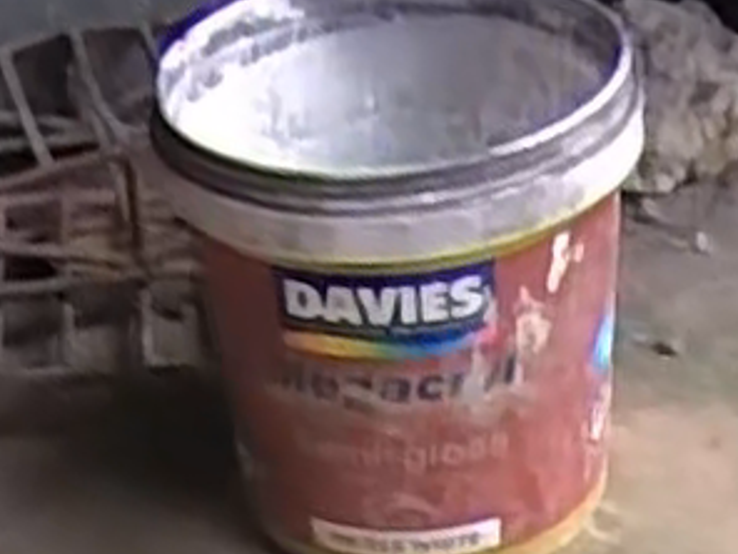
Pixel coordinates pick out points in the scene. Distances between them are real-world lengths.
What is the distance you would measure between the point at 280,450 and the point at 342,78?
287mm

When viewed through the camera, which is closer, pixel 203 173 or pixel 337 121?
pixel 203 173

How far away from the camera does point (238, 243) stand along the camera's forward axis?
101.8 centimetres

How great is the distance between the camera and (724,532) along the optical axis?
1167mm

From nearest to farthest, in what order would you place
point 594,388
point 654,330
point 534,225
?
point 534,225
point 594,388
point 654,330

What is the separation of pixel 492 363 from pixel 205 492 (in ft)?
0.97

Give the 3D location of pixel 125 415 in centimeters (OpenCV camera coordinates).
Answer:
(-18.1, 10.3, 129.7)

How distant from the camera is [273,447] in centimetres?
110.3

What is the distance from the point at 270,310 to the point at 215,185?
0.08 meters

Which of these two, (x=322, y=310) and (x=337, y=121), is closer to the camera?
(x=322, y=310)

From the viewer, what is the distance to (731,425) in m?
1.26

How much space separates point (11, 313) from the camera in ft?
4.82

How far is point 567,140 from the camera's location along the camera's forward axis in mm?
979

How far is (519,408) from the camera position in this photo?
3.493ft

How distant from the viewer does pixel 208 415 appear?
129.5 cm

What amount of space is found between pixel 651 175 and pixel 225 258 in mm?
632

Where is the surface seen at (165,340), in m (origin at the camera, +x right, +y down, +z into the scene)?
(-0.171, 0.053, 1.462)

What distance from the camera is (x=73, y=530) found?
1.22 meters

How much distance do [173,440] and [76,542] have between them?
0.12m

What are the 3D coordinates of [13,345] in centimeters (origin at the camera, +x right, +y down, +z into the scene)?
(-29.9, 5.8, 146.2)

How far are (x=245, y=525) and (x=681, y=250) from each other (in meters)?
0.50

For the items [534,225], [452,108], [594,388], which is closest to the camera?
[534,225]

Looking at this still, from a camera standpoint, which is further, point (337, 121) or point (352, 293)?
point (337, 121)
